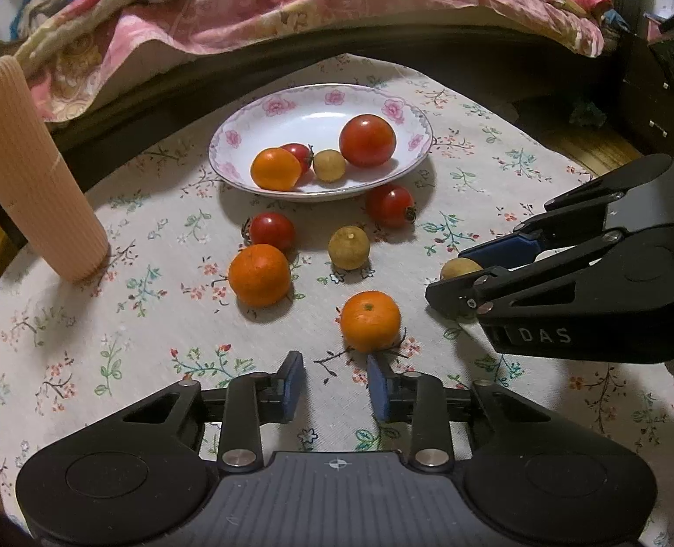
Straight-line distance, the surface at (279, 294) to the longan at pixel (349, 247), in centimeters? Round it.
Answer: Approx. 5 cm.
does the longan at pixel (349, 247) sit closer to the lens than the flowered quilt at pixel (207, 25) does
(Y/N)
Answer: Y.
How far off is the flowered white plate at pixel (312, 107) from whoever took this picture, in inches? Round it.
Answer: Approx. 12 in.
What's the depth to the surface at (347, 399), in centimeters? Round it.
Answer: Approx. 16 cm.
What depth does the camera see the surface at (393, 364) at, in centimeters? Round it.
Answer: Approx. 17 cm.
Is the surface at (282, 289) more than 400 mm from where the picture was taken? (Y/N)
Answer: N.
